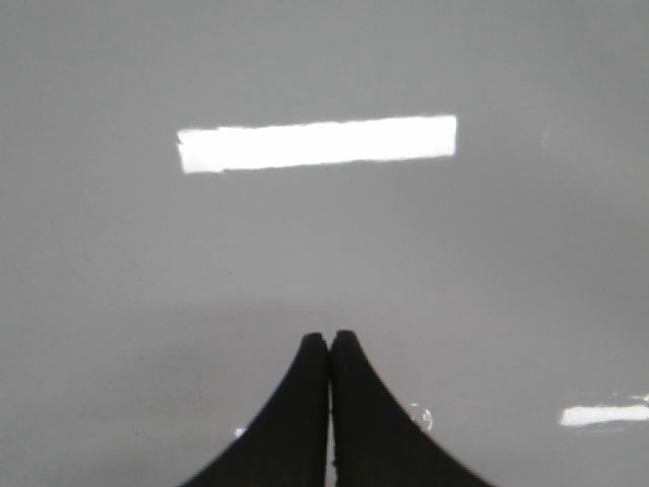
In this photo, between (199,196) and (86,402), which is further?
(199,196)

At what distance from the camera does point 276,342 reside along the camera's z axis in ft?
0.666

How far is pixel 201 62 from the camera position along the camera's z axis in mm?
241

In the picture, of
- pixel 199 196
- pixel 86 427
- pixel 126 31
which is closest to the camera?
pixel 86 427

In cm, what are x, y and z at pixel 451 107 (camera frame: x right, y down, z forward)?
(6.0, -6.1, 24.2)

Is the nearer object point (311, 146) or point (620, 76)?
point (311, 146)

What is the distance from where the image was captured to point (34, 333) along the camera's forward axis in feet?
0.652

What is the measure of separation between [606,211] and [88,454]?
0.785ft

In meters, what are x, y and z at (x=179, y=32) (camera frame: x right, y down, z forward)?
(-0.073, -0.098, 0.245)

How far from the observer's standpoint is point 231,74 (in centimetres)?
24.0

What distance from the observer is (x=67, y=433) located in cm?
18.9

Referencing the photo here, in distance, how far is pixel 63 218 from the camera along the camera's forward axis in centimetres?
21.4

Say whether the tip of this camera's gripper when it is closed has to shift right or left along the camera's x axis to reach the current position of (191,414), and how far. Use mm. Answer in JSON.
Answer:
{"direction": "left", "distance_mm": 54}

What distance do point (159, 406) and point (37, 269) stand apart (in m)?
0.077

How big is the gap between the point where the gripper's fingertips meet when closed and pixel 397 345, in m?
0.094

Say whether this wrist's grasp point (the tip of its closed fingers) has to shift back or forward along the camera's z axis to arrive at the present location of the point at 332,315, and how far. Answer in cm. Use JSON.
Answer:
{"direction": "forward", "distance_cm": 9.1}

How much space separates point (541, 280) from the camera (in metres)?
0.217

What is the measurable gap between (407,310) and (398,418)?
5.28 inches

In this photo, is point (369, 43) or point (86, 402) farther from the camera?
point (369, 43)

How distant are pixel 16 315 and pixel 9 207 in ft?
0.154

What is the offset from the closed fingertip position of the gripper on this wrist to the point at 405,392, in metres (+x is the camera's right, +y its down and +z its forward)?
(0.030, 0.032, 0.083)

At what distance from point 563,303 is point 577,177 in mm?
62

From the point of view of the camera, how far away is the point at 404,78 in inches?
9.67

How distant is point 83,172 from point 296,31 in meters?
0.122

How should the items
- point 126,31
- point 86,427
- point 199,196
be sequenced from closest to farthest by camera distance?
point 86,427 → point 199,196 → point 126,31

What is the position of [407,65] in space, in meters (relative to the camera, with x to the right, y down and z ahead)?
(0.039, -0.083, 0.248)

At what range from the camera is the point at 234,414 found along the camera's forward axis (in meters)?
0.194
